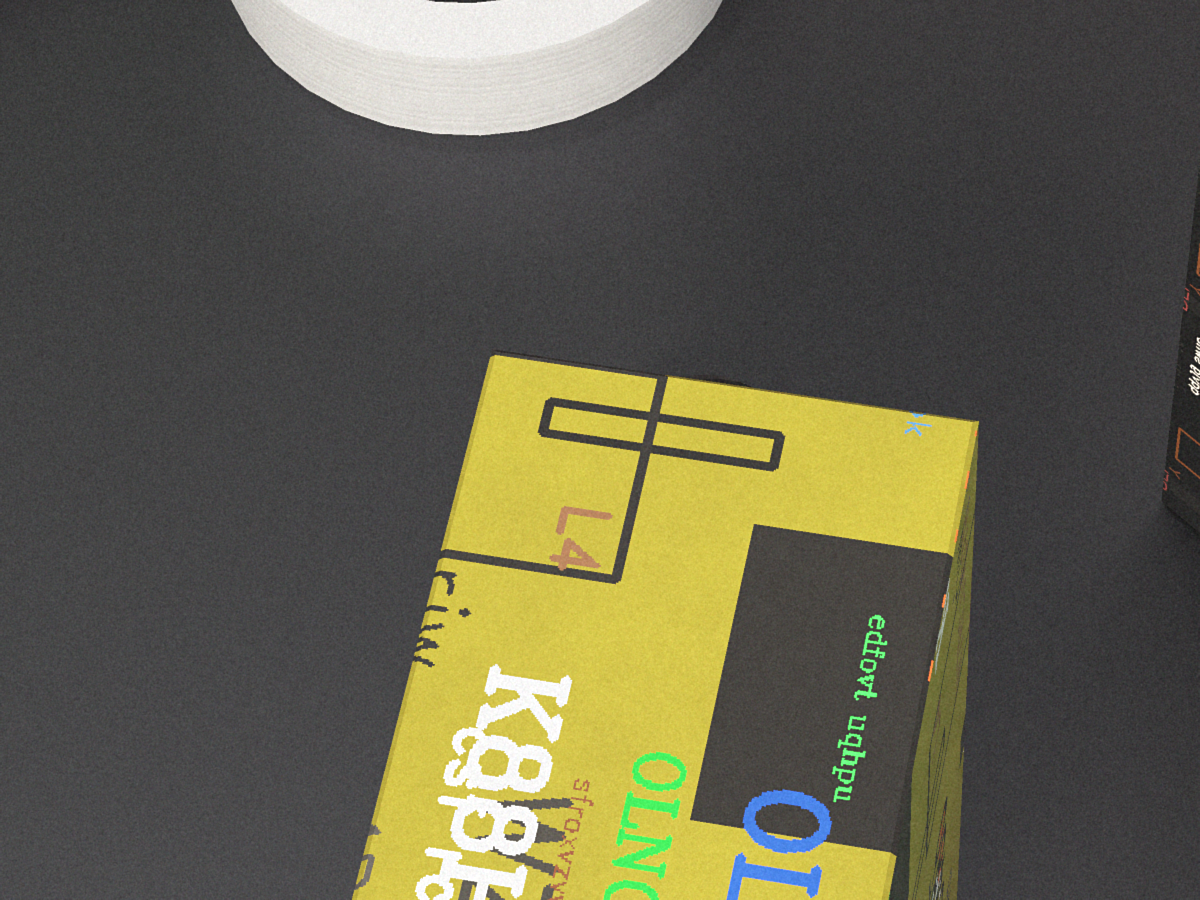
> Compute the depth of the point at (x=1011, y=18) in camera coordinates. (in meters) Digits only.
0.873
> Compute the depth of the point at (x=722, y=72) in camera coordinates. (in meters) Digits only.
0.870
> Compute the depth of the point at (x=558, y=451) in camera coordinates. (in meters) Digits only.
0.643
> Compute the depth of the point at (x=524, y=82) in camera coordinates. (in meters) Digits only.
0.852
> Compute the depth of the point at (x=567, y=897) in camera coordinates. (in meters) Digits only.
0.608
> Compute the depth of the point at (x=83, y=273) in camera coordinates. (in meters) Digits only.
0.852
